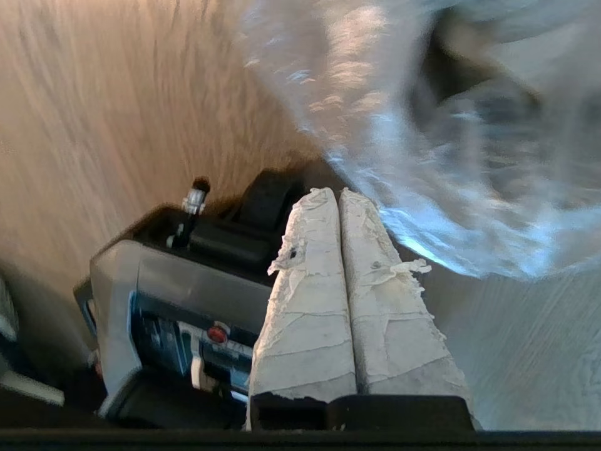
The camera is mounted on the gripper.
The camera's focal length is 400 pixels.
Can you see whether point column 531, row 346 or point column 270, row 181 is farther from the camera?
Point column 531, row 346, I'd say.
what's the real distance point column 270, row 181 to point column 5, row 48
Around 53 cm, point to point.
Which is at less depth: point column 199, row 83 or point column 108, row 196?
Point column 199, row 83 sits closer.
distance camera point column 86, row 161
About 78 cm.
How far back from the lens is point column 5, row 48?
Close to 69 cm.
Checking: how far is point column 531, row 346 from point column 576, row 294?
About 14 cm.
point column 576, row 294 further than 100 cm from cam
Nope.
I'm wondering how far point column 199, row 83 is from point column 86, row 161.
Close to 34 cm.
